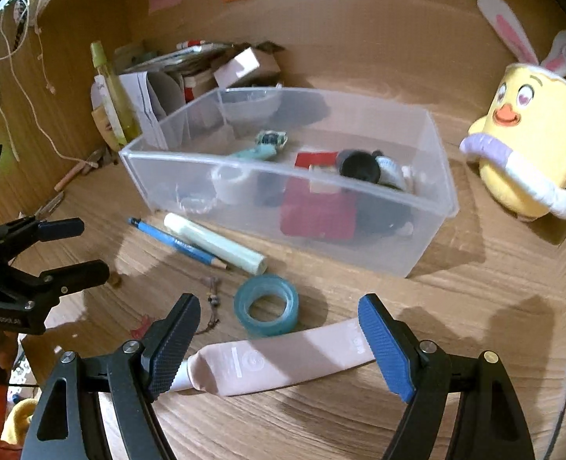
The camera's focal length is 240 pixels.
[request] I want to know how far the teal tape roll seen at (267,304) is from the pink tube seen at (282,360). Report lengths in centimetres. Digits only.
[reply] 4
[request] Can you estimate how far pixel (463,98) is from pixel (280,262), in centimetres? Digits only.
[reply] 33
[request] Compared with pixel (388,84), is the pink tube seen at (282,360) farther from the camera? Yes or no?
[reply] No
[request] Could you estimate how far the teal tape roll seen at (267,304) is from the camera, in centimetres? Digits only.
[reply] 16
[request] Which one is closer to the lens, pixel (463,98) or pixel (386,185), in this image?
[reply] pixel (386,185)
[request] From where the camera stands, is pixel (280,262) or pixel (355,207) closer?
[reply] pixel (355,207)
